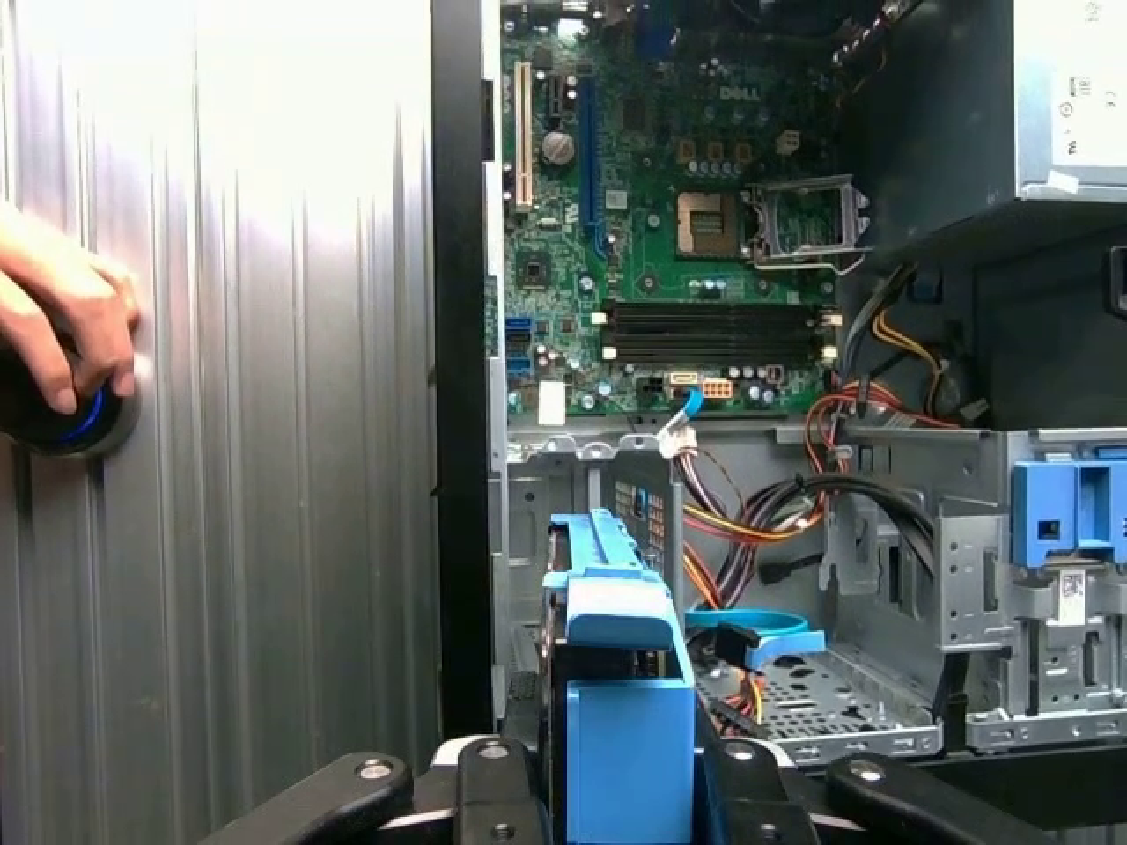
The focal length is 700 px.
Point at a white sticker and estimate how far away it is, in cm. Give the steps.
Pixel: (1075, 580)
Endpoints: (1071, 571), (1071, 625)
Apparent size = 625 − 571 = 54 px
True size ≈ 2.5 cm
Distance = focal length × true size ÷ apparent size = 700 × 2.5 ÷ 54 = 32.4 cm
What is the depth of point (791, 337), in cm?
44.0
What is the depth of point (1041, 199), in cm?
31.4
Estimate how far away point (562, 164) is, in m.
0.423
